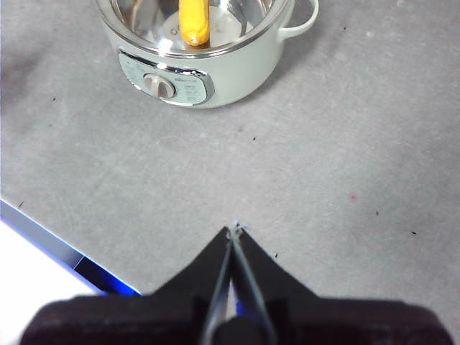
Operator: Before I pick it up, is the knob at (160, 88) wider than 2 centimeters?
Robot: Yep.
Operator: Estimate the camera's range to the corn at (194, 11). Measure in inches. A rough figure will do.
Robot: 16 inches.
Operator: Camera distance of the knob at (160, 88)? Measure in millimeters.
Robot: 387 millimeters.
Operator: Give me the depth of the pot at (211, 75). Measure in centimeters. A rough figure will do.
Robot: 37 centimeters.
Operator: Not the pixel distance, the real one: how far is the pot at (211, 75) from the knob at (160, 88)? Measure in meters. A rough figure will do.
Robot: 0.07 meters.
